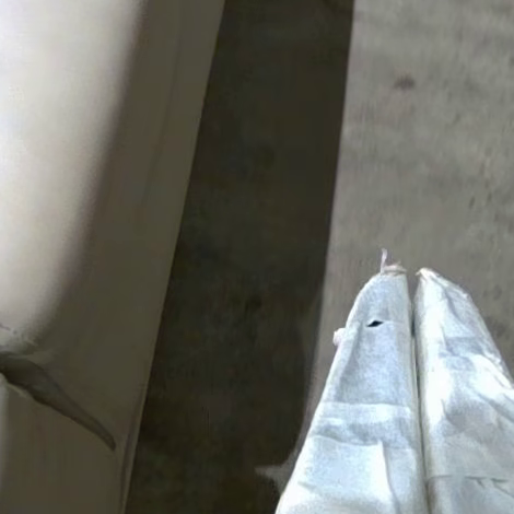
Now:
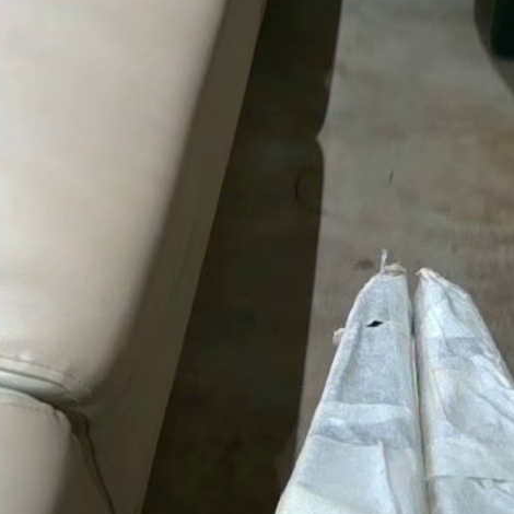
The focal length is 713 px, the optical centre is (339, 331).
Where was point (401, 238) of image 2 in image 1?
[450, 49]
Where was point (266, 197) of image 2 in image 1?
out of view
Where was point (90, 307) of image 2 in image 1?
[23, 225]
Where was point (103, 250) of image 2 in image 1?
[37, 138]
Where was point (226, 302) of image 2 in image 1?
[241, 133]
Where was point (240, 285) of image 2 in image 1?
[256, 112]
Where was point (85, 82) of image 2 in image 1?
out of view
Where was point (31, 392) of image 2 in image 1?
out of view
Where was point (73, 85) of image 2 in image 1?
out of view
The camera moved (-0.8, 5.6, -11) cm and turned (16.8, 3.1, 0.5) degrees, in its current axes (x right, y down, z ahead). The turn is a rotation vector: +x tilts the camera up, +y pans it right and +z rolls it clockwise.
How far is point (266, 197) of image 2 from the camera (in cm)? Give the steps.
In image 1: out of view, so can't triangulate
Estimated depth ~ 104.7 cm
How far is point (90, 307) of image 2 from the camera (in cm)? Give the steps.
In image 1: (23, 225)
Lens distortion: small
Corrected for the turn = (23, 225) rotated by (-16.8, -3.1, -0.5) degrees = (-25, 439)
Parallax in y = 439 - 307 = 132 px
Pixels from centre = 439 - 331 = 108 px
Depth = (focal length * move down - pixels from centre * move ahead) / parallax = (713 * 5.6 - 108 * (-11)) / 132 = (3992.8 - (-1188)) / 132 = 5180.8 / 132 = 39.2 cm
